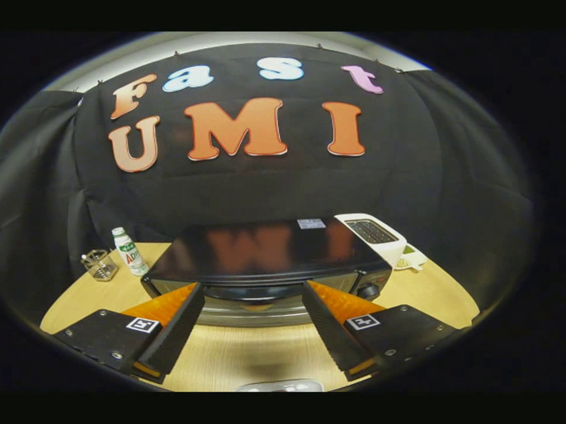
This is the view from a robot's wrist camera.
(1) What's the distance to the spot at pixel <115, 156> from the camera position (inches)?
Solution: 26 inches.
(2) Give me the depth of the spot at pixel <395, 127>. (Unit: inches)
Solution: 29 inches.
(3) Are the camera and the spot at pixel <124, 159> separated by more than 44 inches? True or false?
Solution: False.
